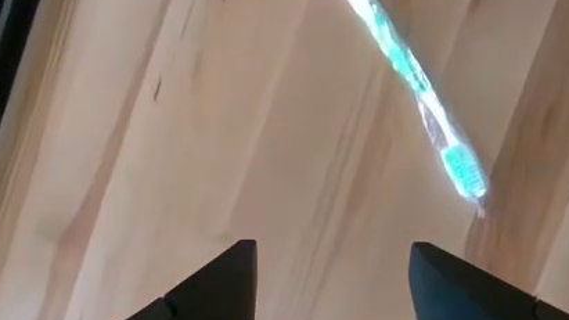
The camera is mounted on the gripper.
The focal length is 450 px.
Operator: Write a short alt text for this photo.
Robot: Toothbrush in clear wrapping on a wooden surface
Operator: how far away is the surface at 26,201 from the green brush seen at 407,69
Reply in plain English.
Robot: roughly 26.8 cm
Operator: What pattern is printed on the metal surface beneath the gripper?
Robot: The surface is wood, with natural grain
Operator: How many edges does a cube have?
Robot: 12 edges
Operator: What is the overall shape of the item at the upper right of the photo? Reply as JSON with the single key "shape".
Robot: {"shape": "long and thin"}
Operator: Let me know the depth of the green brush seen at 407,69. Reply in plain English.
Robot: Looks like 26.5 cm.
